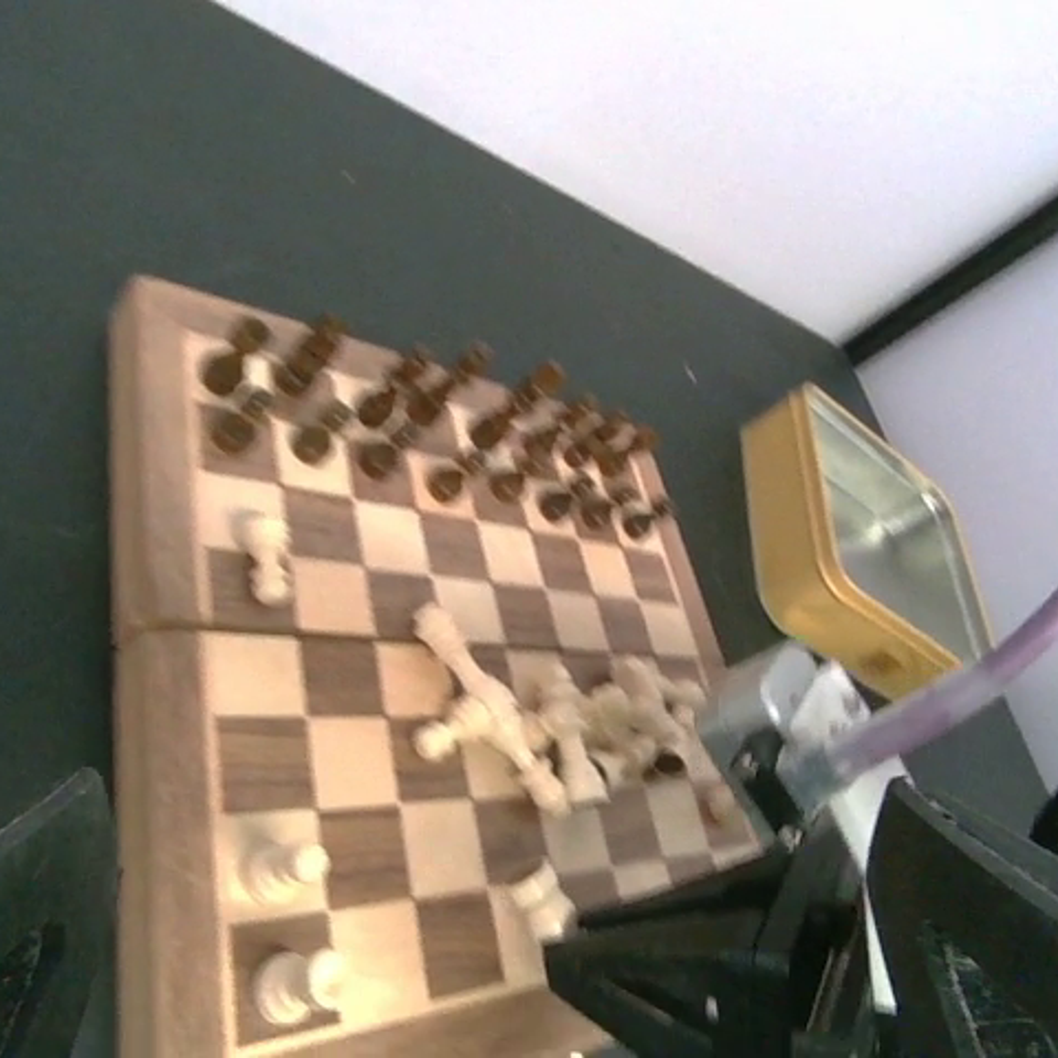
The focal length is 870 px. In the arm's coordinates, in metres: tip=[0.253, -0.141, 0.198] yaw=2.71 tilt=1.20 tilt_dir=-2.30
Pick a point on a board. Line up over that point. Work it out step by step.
Board: pixel (263, 721)
Spot straight below the gripper: (34, 1025)
Error right in the picture ≈ 0.035 m
Error up in the picture ≈ 0.085 m
Picture right, in the arm's axes = (cos(yaw), sin(yaw)) = (cos(2.71), sin(2.71)) = (-0.908, 0.418)
Picture up, in the arm's axes = (-sin(yaw), cos(yaw)) = (-0.418, -0.908)
Move = error right * picture right + error up * picture up = 0.035 * (-0.908, 0.418) + 0.085 * (-0.418, -0.908) = (-0.067, -0.063) m
Goal = tip + move = (0.253, -0.141) + (-0.067, -0.063) = (0.186, -0.204) m
Distance to move = sqrt((-0.067)^2 + (-0.063)^2) = 0.092 m
Lined up to begin with (within 0.02 m)? 0.092 >= 0.02, so no
